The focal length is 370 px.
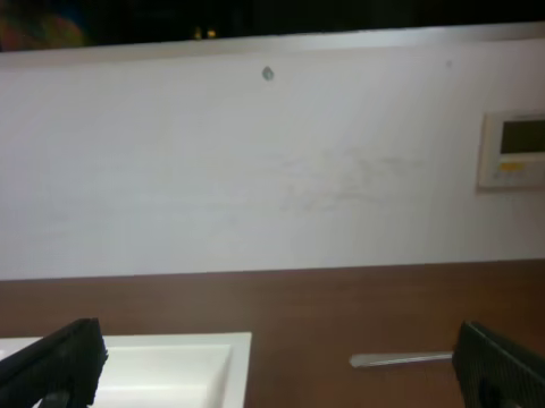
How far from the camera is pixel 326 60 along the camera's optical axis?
1.872 feet

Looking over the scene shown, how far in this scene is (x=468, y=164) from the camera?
61.2 centimetres

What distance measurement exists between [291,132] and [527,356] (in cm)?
55.1

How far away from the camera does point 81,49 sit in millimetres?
571

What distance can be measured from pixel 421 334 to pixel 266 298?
22.7cm

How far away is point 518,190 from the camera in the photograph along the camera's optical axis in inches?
24.48

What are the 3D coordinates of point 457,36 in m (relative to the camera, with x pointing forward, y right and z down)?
(0.556, 0.283, -0.257)

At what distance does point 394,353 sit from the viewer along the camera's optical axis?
1.429 feet

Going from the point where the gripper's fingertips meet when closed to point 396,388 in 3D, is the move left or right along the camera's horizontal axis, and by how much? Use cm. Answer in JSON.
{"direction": "right", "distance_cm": 12.9}

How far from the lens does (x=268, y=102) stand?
0.589 metres

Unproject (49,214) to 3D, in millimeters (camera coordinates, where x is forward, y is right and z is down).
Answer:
(642, -389, 19)

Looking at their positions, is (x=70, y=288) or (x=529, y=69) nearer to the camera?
(x=529, y=69)

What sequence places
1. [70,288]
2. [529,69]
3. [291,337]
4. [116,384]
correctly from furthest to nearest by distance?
[70,288]
[529,69]
[291,337]
[116,384]

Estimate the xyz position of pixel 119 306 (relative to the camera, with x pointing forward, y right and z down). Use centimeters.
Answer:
(56.5, -23.4, 15.8)

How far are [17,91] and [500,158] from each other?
792mm

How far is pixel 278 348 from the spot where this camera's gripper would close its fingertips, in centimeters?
38.6

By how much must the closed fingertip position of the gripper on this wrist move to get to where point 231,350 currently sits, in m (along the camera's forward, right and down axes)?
(0.288, -0.044, 0.118)

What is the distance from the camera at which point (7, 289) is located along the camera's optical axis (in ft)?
2.081

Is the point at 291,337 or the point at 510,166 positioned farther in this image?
the point at 510,166

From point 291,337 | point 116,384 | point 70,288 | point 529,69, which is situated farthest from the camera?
point 70,288

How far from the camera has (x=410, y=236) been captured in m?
0.645

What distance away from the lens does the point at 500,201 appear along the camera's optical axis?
0.626m

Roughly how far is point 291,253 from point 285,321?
0.167 meters

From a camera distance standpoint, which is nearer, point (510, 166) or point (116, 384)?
point (116, 384)

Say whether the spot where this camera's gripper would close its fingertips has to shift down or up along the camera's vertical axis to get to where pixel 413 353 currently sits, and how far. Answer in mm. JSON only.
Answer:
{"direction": "down", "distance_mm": 143}

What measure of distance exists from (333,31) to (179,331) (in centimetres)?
51.1

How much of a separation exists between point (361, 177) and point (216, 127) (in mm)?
255
